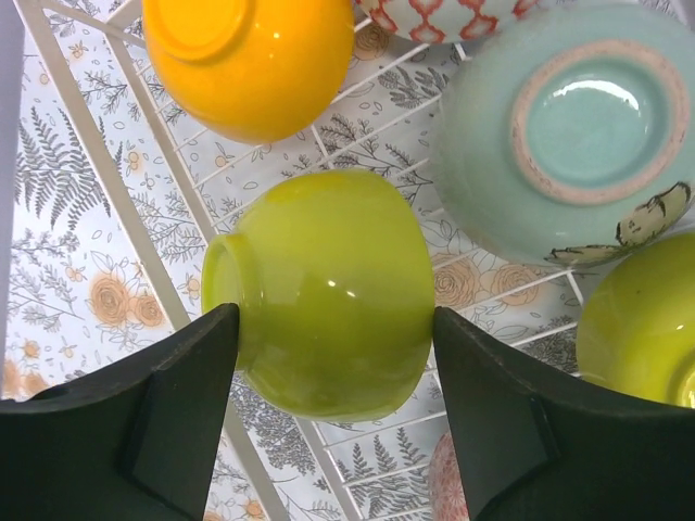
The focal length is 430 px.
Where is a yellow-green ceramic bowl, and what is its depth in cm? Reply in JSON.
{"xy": [324, 266], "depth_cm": 13.6}
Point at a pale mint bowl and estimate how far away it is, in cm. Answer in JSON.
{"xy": [563, 157], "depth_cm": 14.6}
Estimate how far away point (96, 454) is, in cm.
6.3
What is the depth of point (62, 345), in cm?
38.8
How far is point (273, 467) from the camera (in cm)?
33.7
